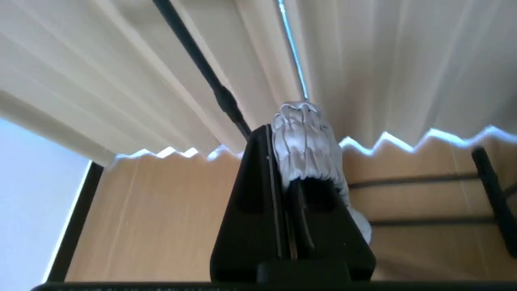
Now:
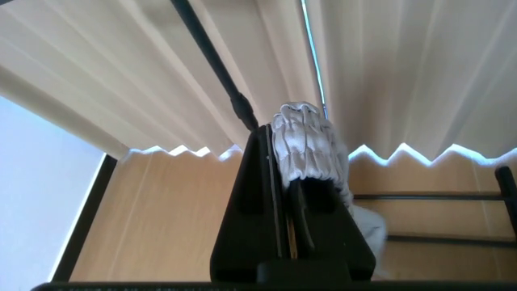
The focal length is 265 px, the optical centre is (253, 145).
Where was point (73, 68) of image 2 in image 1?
[52, 75]
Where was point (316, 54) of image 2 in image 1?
[295, 49]
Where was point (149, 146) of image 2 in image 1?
[136, 150]
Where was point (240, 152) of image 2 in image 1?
[228, 151]
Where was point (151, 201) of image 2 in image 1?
[141, 206]
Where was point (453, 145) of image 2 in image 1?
[432, 130]
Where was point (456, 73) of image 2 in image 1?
[429, 61]
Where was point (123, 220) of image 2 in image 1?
[113, 227]
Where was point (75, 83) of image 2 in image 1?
[55, 90]
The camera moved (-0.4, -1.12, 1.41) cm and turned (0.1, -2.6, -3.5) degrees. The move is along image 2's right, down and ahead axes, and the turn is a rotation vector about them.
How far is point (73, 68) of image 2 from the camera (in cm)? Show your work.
Same point in image 1: (52, 75)
Lens distortion: small
Corrected for the turn = (52, 75) rotated by (-0.1, 2.6, 3.5) degrees = (75, 66)
Shift in x = 75 − 73 = 2 px, too small to triangulate
Depth by eye ≈ 95.4 cm
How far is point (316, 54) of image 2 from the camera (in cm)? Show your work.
Same point in image 1: (295, 49)
Lens distortion: small
Corrected for the turn = (295, 49) rotated by (-0.1, 2.6, 3.5) degrees = (313, 52)
Shift in x = 313 − 316 = -3 px, too small to triangulate
Depth by eye ≈ 67.1 cm
